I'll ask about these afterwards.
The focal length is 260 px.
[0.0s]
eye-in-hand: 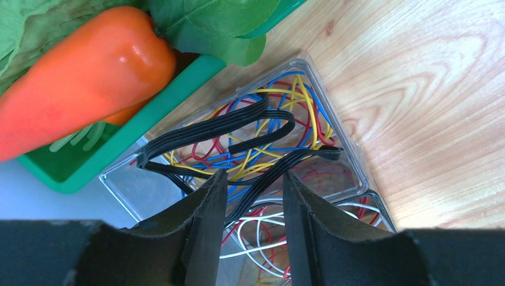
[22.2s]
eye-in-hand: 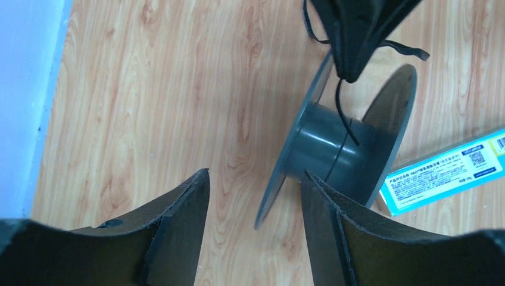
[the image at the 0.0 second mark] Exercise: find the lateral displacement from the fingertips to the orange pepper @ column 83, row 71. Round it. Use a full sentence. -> To line the gripper up with the orange pepper @ column 83, row 71, it needs to move 8 cm to the left.
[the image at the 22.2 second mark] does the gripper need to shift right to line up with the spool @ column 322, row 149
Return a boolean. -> true
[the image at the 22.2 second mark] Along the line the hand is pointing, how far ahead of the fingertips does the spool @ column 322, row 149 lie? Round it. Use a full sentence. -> The axial distance from the jaws to the spool @ column 322, row 149 is 5 cm.
